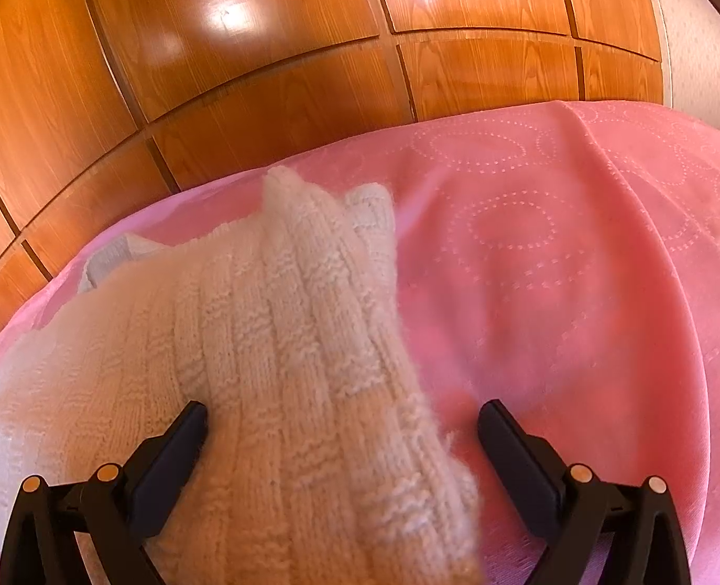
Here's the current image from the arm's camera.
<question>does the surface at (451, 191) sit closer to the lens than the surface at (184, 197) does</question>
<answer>Yes.</answer>
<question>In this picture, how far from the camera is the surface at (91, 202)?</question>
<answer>About 0.409 m.</answer>
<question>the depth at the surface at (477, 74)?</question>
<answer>Roughly 0.393 m.</answer>
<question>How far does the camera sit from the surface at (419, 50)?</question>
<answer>The depth is 0.363 m.</answer>
